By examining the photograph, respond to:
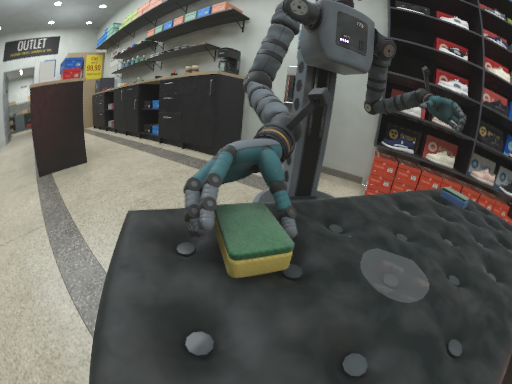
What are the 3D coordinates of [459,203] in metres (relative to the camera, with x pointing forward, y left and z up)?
(0.419, -0.612, -0.035)

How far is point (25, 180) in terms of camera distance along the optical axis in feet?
3.79

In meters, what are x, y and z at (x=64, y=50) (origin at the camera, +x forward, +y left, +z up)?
(3.332, 5.743, 4.243)

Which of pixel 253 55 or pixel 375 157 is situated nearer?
pixel 375 157

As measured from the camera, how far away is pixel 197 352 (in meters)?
0.12

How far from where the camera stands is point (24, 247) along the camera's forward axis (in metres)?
0.55

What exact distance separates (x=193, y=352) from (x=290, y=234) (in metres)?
0.16

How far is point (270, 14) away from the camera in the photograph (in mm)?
1749

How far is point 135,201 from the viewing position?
114.4 cm

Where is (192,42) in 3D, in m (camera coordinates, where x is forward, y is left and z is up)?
(2.379, 0.908, 2.139)

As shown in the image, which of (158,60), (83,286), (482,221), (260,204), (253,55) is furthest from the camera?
(158,60)

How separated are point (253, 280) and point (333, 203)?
0.767ft

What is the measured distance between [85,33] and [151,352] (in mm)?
8124

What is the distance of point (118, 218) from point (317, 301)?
1.12 meters

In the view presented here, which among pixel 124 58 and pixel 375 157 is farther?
pixel 124 58

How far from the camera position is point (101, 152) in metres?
2.09

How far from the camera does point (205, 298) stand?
162 millimetres

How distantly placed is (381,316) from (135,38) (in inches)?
200.25

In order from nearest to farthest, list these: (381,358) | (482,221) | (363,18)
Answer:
1. (381,358)
2. (482,221)
3. (363,18)

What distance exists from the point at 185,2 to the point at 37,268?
3.53m

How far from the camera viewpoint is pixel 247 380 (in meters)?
0.10

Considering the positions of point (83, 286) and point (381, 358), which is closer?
point (381, 358)

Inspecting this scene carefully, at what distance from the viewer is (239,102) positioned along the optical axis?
2.21 meters
